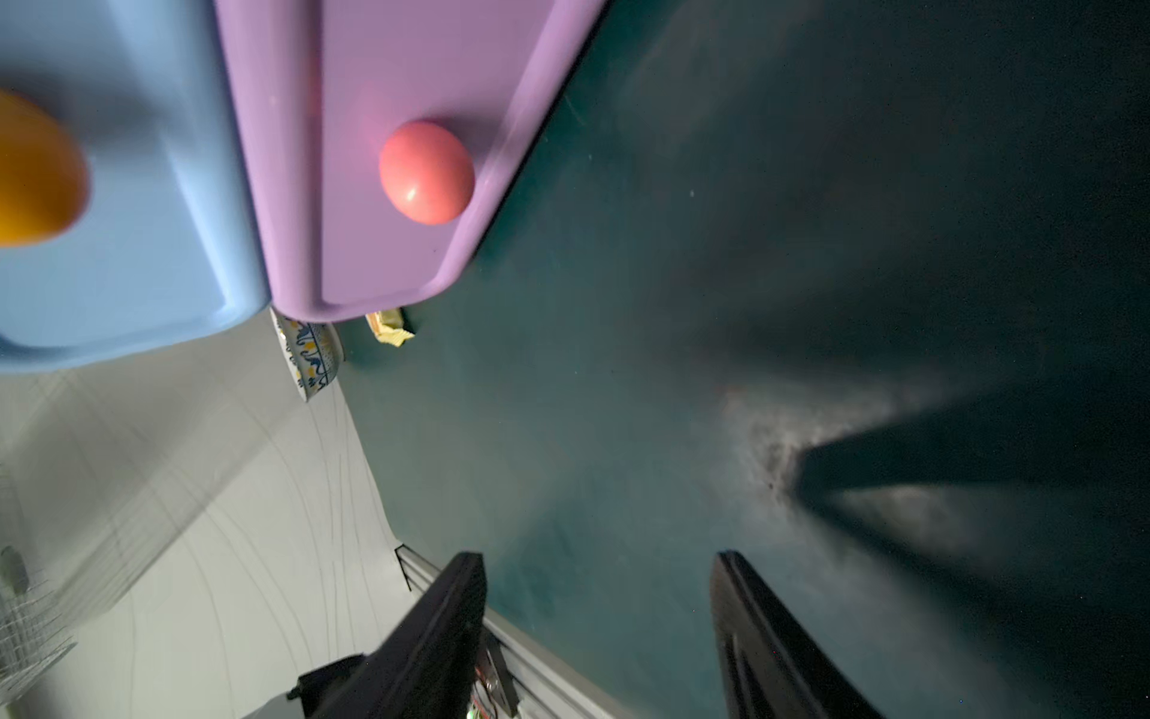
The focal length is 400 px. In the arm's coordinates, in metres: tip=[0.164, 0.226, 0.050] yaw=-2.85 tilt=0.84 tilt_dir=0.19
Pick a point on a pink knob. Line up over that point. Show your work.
Pink knob: at (427, 173)
Spot straight below the gripper: (706, 496)
Error right in the picture ≈ -0.058 m
Error up in the picture ≈ 0.084 m
Picture right, in the arm's axes = (cos(yaw), sin(yaw)) = (cos(-2.85), sin(-2.85)) = (-0.958, -0.287)
Picture up, in the arm's axes = (-sin(yaw), cos(yaw)) = (0.287, -0.958)
Move = error right × picture right + error up × picture up = -0.058 × (-0.958, -0.287) + 0.084 × (0.287, -0.958) = (0.080, -0.064) m
New position = tip + move = (0.164, 0.226) + (0.080, -0.064) = (0.244, 0.162) m
Distance to move = √(0.080² + (-0.064)²) = 0.102 m
Lined up before the move (within 0.02 m)? 0.102 ≥ 0.02, so no
